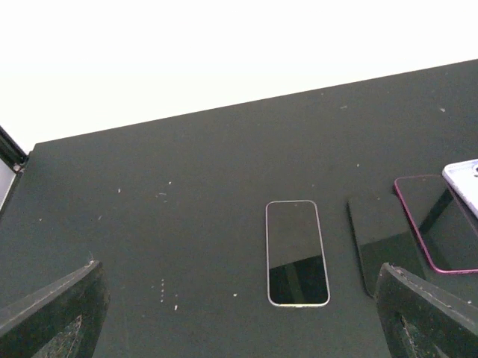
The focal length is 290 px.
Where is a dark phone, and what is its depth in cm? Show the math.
Position in the image: (384, 238)
Edges: (357, 248), (412, 235)
Apparent size = sqrt((412 - 357)^2 + (248 - 235)^2) = 57 px
Real size ≈ 7.4 cm
Depth = focal length * real size / apparent size = 290 * 7.4 / 57 = 37.6 cm
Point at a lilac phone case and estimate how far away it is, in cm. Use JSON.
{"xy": [438, 270], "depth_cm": 34.4}
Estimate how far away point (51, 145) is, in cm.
58.7
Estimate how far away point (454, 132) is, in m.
0.498
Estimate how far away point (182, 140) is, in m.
0.555
